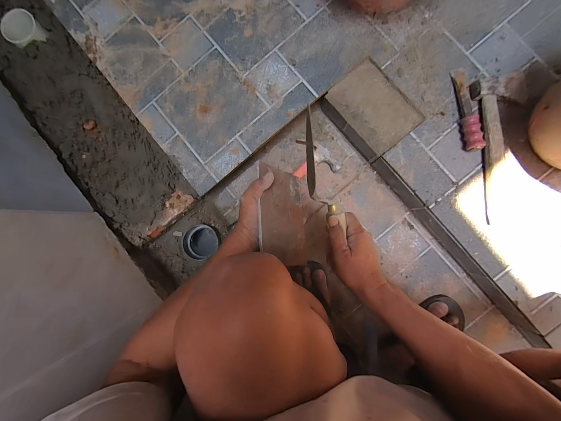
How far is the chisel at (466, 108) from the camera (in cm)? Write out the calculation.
Endpoints: (457, 70), (475, 150)
Physical size: about 17.3 cm
Apparent size = sqrt((475 - 457)^2 + (150 - 70)^2) = 82 px
Focal length: about 240 px
Distance from the camera = focal length * physical size / apparent size = 240 * 17.3 / 82 = 50.6 cm
